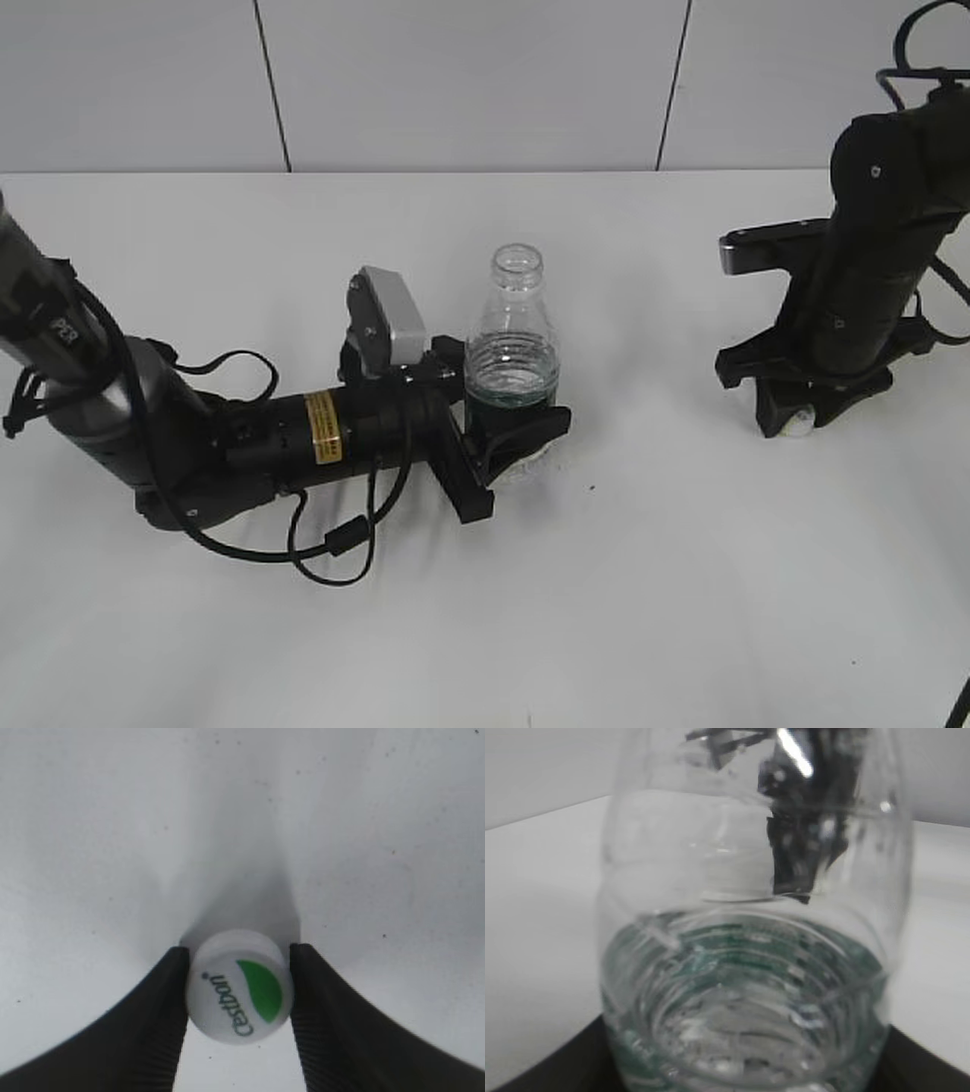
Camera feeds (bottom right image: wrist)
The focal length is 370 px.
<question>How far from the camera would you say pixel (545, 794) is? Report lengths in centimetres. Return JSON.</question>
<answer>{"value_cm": 48.2}</answer>
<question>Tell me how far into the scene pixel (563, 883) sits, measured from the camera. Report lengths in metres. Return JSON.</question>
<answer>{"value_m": 0.286}</answer>
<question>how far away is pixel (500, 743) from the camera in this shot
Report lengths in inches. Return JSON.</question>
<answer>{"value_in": 16.2}</answer>
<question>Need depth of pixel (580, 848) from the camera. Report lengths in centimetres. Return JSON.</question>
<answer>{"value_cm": 36.3}</answer>
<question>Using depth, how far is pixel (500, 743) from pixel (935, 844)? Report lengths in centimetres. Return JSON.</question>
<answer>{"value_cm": 52.2}</answer>
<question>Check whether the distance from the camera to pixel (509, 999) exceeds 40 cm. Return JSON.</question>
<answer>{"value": false}</answer>
